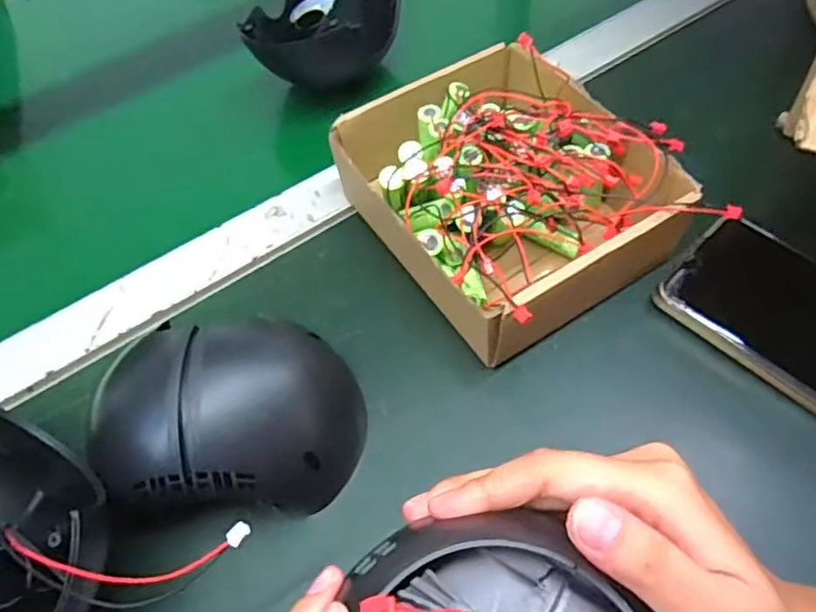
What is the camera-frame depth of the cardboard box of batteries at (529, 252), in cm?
35.6
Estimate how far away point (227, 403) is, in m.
0.26
